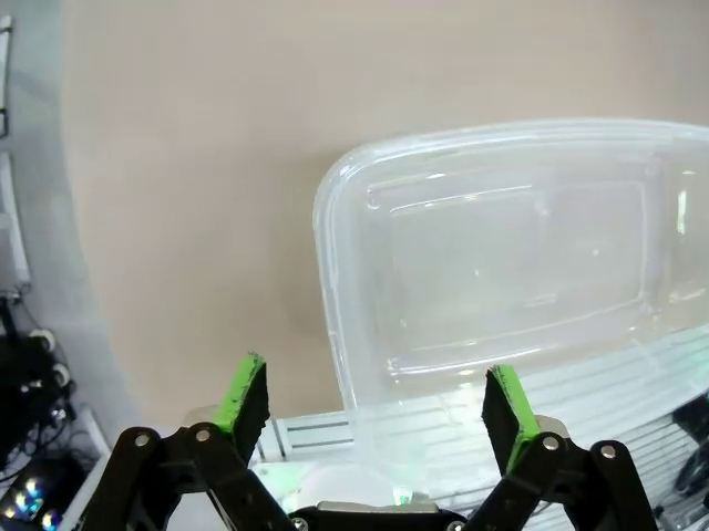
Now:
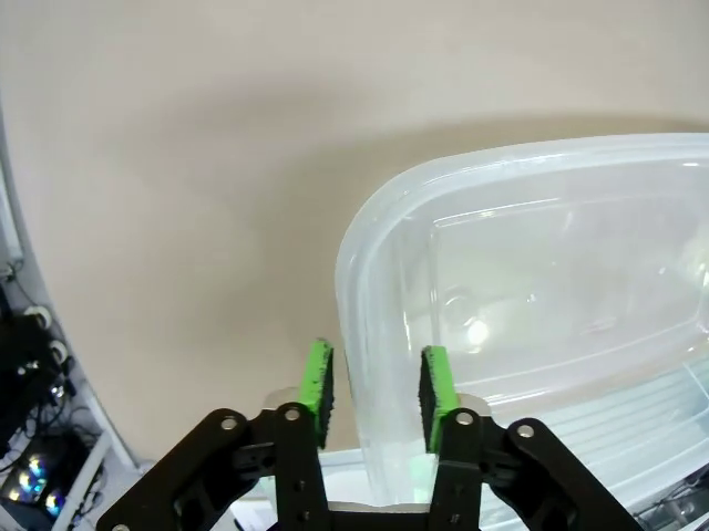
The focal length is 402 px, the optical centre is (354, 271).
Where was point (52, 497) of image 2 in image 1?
[48, 516]
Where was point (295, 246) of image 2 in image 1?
[289, 231]
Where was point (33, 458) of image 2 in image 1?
[30, 480]
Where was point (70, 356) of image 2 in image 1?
[72, 380]
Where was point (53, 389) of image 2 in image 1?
[54, 412]
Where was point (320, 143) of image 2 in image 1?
[308, 155]
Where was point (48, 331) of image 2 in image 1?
[51, 354]
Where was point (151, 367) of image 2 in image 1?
[169, 335]
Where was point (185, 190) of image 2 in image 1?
[208, 189]
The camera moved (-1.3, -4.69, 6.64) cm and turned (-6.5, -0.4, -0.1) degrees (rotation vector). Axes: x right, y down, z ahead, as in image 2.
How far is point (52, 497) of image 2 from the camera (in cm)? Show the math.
Same point in image 1: (48, 516)
Lens distortion: too large to triangulate
Depth by eye ≈ 111.8 cm
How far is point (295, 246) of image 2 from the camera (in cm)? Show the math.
Same point in image 1: (289, 231)
Lens distortion: small
Without the rotation = (289, 231) rotated by (6.5, 0.4, 0.1) degrees = (291, 184)
Disparity in y = 184 − 246 = -62 px
Pixels from centre = 184 − 271 = -87 px
Depth = (focal length × move down − pixels from centre × move ahead) / disparity = (402 × (-4.69) − (-87) × 6.64) / (-62) = (-1885.38 − (-577.68)) / (-62) = -1307.7 / (-62) = 21.1 cm
